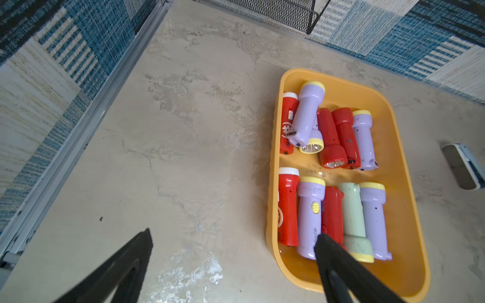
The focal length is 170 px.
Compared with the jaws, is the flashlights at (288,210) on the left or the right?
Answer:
Right
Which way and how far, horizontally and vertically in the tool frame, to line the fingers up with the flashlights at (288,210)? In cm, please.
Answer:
Right by 8.6 cm, down by 12.1 cm
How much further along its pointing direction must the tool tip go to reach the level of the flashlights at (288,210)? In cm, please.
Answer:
Roughly 14.0 cm
